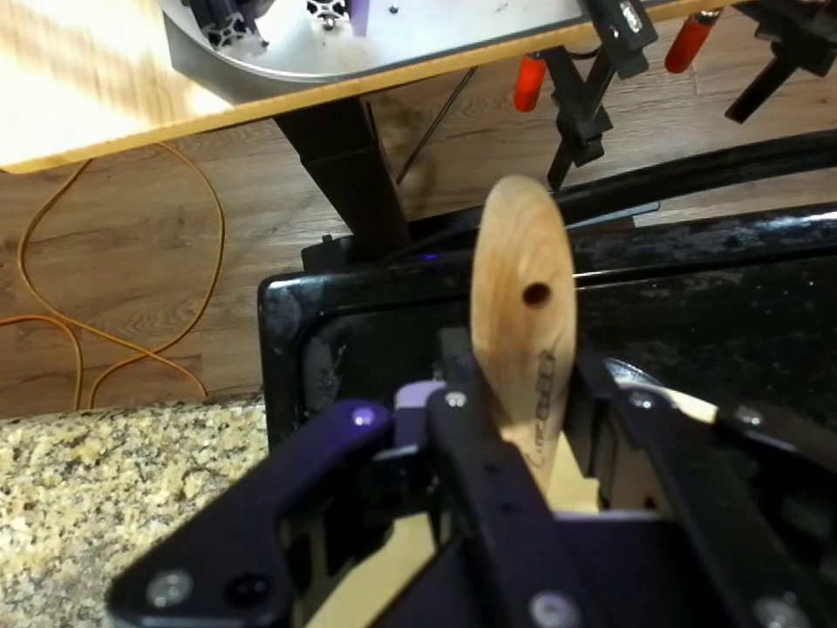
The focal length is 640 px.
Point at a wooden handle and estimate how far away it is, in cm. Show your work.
Pixel: (523, 286)
Edges: (470, 329), (575, 333)
Span in the image = sqrt((575 - 470)^2 + (333 - 329)^2) = 105 px
True span ≈ 2.3 cm
Distance = focal length * true span / span in the image = 640 * 2.3 / 105 = 14.0 cm
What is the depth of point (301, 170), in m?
1.315
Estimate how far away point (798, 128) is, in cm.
124.3
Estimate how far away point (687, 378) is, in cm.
33.2
